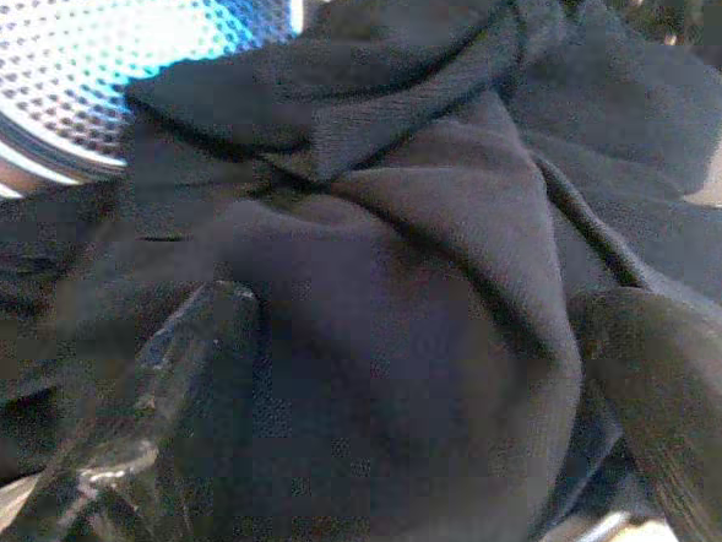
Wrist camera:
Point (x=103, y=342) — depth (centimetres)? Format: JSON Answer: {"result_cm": 11.8}
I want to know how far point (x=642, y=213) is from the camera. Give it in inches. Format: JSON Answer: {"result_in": 5.1}
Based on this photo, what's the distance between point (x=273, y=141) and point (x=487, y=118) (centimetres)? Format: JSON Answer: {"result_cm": 6.3}
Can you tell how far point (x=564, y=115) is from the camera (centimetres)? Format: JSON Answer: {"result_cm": 15.7}
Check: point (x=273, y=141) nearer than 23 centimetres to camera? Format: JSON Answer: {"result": true}
